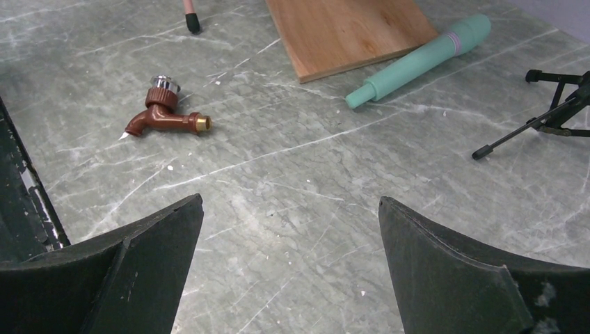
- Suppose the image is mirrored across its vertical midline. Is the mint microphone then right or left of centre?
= left
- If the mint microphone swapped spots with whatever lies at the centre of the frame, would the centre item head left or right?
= right
